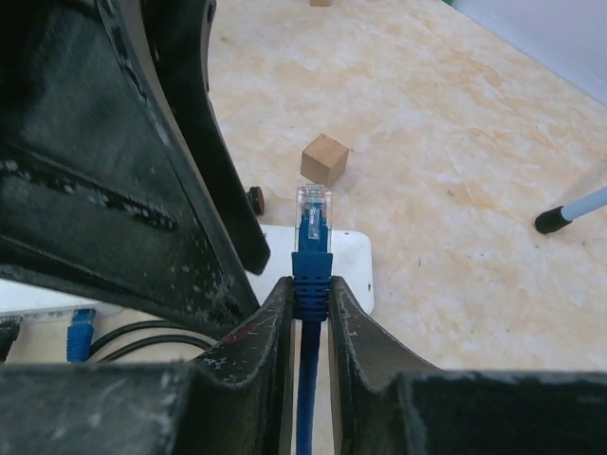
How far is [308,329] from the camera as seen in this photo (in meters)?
0.132

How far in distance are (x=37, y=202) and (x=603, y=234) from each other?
42.6 cm

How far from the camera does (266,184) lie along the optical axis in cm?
36.4

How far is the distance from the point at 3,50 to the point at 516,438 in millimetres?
111

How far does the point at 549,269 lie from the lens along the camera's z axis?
0.334 meters

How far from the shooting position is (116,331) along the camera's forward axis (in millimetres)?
281

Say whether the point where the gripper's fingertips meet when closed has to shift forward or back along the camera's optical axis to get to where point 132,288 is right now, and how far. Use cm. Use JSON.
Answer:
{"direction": "back", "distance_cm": 4.2}

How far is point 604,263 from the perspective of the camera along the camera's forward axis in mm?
341

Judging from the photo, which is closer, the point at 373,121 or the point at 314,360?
the point at 314,360

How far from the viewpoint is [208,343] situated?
0.280 metres

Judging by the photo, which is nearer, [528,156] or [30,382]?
[30,382]

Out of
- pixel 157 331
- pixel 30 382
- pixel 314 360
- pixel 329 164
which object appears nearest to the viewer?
pixel 30 382

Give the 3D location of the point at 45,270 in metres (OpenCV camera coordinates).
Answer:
(-0.061, 0.010, 0.100)

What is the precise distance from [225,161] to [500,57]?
1.549 feet

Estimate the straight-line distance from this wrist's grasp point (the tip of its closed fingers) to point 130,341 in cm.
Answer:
18.7

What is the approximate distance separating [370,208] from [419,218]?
0.044 meters

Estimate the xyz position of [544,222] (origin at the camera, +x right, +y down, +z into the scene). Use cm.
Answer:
(21.2, -0.5, 34.7)

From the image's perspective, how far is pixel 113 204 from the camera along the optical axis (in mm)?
101

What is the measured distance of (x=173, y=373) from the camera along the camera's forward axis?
3.5 cm

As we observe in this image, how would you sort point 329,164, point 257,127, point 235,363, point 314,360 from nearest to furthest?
point 235,363, point 314,360, point 329,164, point 257,127

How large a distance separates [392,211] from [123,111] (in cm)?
28.6

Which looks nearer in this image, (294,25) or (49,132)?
(49,132)

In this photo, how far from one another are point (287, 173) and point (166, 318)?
0.272 metres

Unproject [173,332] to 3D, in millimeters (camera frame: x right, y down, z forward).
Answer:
(-90, 72, 287)

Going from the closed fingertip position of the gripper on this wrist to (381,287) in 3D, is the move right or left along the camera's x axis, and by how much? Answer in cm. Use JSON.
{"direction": "right", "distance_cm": 5.7}

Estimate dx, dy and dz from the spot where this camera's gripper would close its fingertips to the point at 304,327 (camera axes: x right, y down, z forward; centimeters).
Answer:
(-0.4, 1.1, -1.6)

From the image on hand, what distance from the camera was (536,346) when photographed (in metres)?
0.296
